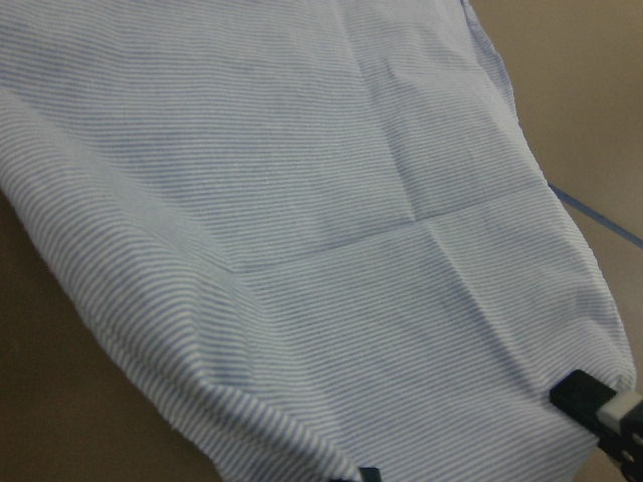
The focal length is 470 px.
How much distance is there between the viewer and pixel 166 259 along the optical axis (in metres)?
0.173

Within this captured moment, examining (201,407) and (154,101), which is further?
(154,101)

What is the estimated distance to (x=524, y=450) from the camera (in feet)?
0.702

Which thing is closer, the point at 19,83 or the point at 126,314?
the point at 126,314

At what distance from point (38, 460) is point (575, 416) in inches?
9.54

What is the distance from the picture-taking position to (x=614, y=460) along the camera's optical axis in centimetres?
21.6

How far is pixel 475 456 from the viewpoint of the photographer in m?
0.207

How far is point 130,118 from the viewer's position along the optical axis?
8.08 inches

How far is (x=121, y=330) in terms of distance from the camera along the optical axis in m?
0.163

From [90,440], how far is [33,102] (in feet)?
0.484

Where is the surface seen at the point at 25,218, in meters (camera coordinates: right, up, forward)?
(-0.110, 0.009, 0.173)

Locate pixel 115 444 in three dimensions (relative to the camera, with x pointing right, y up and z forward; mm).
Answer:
(-92, -89, 208)

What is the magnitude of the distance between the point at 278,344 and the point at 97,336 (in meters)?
0.072

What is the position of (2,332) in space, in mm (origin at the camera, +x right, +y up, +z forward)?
(-134, -37, 195)

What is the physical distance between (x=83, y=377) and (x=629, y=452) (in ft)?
0.808

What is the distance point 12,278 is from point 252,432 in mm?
124

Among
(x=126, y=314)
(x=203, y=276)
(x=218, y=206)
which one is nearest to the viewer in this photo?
(x=126, y=314)

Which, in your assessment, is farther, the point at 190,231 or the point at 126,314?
the point at 190,231

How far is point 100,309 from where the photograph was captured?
0.165 meters

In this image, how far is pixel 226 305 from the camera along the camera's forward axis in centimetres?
18.5

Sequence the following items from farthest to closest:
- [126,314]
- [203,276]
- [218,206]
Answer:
[218,206] → [203,276] → [126,314]

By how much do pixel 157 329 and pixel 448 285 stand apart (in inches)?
5.39

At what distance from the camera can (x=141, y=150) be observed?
0.673ft
